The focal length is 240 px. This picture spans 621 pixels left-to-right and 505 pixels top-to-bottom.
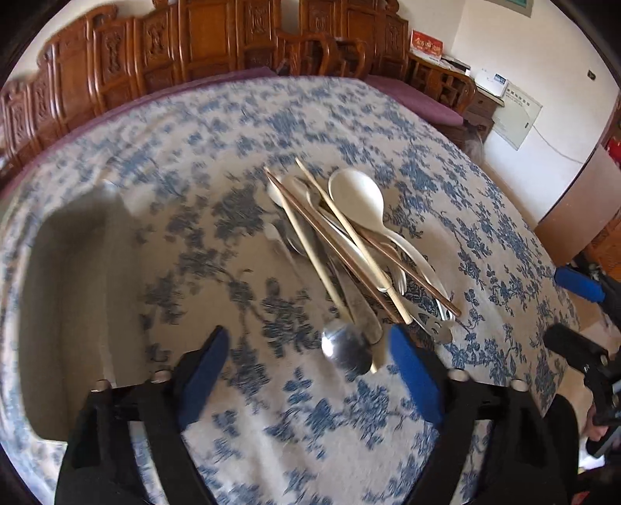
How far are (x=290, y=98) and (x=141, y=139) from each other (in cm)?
28.2

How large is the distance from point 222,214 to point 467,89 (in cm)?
131.4

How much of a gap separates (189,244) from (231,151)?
0.474 feet

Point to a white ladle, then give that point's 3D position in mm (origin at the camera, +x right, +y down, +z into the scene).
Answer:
(359,200), at (47, -60, 217)

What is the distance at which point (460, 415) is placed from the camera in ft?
0.17

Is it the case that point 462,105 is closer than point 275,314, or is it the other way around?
point 275,314

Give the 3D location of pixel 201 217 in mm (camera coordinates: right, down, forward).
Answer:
(-101, -44, 204)

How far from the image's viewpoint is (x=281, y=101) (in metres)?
0.37

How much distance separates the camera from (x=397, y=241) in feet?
0.62

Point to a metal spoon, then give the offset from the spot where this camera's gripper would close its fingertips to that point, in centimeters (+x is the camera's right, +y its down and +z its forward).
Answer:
(346,350), offset (2.3, 2.0, 1.4)

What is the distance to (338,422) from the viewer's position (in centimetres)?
13.0

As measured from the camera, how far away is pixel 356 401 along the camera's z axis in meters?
0.14

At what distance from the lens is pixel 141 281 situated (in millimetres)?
163

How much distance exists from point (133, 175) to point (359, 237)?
0.29m

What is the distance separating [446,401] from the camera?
0.203 ft

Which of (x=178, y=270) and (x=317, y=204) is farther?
(x=317, y=204)

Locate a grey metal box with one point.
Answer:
(74, 307)

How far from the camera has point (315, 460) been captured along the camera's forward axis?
114 millimetres

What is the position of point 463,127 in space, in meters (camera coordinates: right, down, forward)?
(0.764, -0.682, 0.864)
